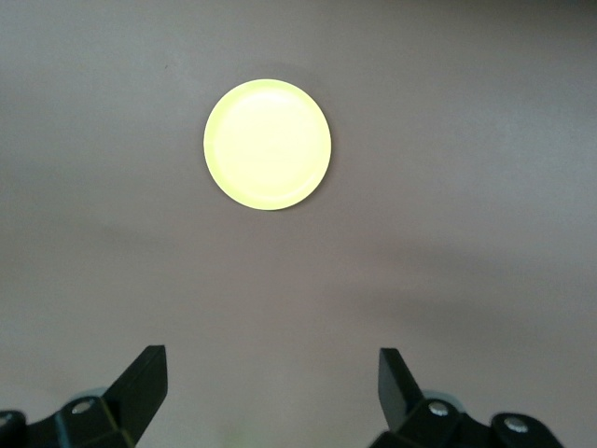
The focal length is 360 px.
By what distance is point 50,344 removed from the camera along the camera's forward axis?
0.628 meters

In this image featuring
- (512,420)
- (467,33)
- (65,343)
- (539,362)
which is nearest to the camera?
(512,420)

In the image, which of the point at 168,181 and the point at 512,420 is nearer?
the point at 512,420

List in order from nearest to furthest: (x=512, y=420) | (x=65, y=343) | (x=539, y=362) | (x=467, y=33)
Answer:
(x=512, y=420) < (x=467, y=33) < (x=539, y=362) < (x=65, y=343)

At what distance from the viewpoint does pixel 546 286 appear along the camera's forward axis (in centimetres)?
55.4

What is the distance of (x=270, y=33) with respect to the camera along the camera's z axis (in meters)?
0.505

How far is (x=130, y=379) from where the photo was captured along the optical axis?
4.75 inches

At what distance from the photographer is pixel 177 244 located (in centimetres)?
57.7

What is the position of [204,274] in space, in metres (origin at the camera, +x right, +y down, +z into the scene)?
(-0.156, 0.080, 0.584)

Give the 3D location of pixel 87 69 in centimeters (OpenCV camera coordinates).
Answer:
(-31.7, -23.1, 53.0)

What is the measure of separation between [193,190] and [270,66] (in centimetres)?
21.7

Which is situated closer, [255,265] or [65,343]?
[255,265]

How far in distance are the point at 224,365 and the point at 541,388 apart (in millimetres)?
528

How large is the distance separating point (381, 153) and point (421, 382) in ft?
1.251

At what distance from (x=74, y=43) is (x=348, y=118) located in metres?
0.416

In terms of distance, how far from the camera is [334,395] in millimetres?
614

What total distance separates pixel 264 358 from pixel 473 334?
0.344 m

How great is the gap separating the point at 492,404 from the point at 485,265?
0.245 meters

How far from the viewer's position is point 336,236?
0.559 meters

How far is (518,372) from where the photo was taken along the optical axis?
58.5 cm

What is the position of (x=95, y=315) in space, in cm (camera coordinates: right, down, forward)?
(-35.0, 15.3, 61.1)

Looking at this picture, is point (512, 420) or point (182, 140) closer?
point (512, 420)

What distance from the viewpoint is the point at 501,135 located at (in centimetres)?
51.4
